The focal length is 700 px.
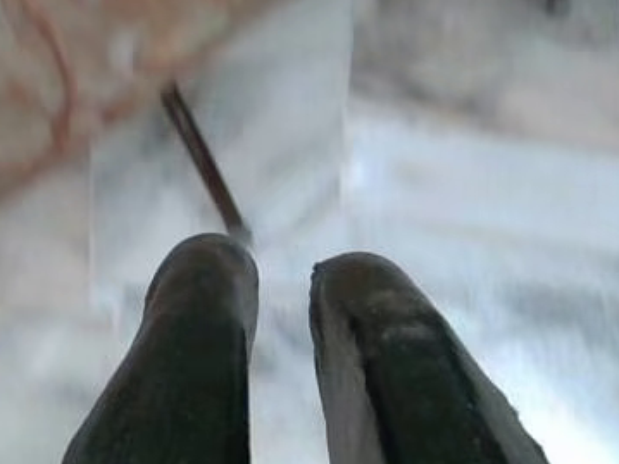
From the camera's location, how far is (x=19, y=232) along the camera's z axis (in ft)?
2.726

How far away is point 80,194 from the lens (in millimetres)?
840

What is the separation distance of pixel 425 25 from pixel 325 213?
0.279 m

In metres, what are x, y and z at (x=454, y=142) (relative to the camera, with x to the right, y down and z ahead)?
(0.161, -0.101, 0.802)

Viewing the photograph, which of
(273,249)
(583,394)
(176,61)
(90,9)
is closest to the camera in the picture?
(90,9)

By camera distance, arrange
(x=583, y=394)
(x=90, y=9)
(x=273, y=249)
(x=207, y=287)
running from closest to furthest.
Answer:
(x=207, y=287) → (x=90, y=9) → (x=583, y=394) → (x=273, y=249)

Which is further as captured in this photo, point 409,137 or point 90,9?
point 409,137

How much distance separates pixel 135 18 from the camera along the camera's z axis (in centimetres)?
52.4

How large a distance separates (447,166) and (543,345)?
221mm

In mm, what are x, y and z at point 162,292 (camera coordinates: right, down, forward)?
(-18, 7, 83)

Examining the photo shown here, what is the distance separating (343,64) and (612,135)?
0.313 metres

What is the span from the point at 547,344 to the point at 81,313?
1.638ft

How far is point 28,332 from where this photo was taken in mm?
780

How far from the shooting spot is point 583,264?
717mm

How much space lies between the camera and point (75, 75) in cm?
52.5

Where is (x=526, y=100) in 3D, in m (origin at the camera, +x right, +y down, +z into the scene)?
(0.245, -0.149, 0.816)

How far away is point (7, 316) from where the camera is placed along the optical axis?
0.792 meters

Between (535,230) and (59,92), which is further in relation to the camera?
(535,230)

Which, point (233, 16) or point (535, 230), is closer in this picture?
point (233, 16)

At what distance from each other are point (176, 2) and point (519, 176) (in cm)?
42.3

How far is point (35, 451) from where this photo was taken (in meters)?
0.728

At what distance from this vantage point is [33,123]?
1.749ft

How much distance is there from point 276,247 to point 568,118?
354mm
